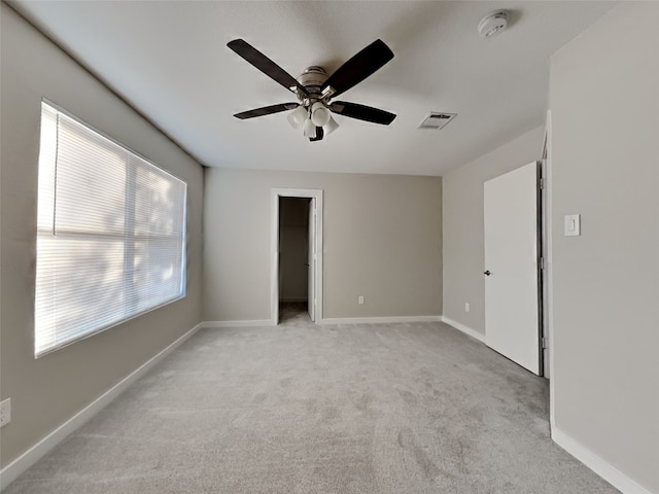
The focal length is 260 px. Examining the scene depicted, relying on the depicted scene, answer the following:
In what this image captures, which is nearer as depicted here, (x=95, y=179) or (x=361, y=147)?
(x=95, y=179)

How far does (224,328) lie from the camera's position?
386 cm

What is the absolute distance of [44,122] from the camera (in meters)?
1.51

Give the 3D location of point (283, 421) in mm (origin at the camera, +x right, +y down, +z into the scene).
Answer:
(-309, 1176, 1771)

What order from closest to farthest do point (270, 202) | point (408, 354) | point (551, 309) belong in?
point (551, 309), point (408, 354), point (270, 202)

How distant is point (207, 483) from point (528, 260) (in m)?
3.07

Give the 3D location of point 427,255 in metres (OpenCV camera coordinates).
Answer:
(1.64, 0.15, 4.37)

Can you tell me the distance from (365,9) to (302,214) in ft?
17.0

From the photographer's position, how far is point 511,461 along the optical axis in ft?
4.75

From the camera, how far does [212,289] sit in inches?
155

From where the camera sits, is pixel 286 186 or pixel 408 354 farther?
pixel 286 186

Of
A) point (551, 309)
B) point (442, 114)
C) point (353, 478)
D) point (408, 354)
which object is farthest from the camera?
point (408, 354)

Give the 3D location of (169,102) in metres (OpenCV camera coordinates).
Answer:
(-1.31, -1.18, 2.15)

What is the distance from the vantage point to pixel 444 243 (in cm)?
435

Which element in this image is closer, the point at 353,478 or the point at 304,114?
the point at 353,478

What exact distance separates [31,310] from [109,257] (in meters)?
0.66

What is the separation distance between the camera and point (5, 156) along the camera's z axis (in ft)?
4.21

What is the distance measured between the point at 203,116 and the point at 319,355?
8.67 ft

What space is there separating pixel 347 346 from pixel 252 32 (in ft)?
9.89

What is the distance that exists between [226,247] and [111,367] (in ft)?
7.07

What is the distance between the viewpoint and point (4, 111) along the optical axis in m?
1.28

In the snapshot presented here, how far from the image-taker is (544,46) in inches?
60.3

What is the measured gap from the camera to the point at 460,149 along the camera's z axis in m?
3.18
